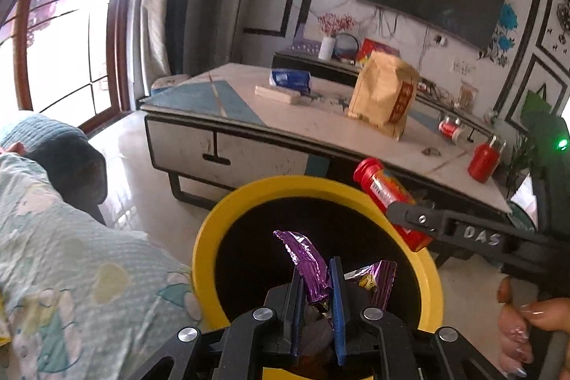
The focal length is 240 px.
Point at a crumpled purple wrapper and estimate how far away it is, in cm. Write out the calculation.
Position in the image: (305, 264)
Edges: (296, 266), (320, 254)
Size in pixels = √((320 - 296)² + (266 - 254)²) = 27 px
Actual size ≈ 1.4 cm
Distance from the camera = focal length · actual size / size in pixels = 240 · 1.4 / 27 = 12.4 cm
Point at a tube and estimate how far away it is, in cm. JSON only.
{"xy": [388, 197], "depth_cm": 20.2}
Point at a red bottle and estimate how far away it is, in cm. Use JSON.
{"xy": [483, 161], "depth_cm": 65.7}
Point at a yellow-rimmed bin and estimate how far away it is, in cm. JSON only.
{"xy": [221, 216], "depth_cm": 23.8}
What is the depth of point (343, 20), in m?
1.48
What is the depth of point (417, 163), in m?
0.65
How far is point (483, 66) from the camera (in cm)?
144.5
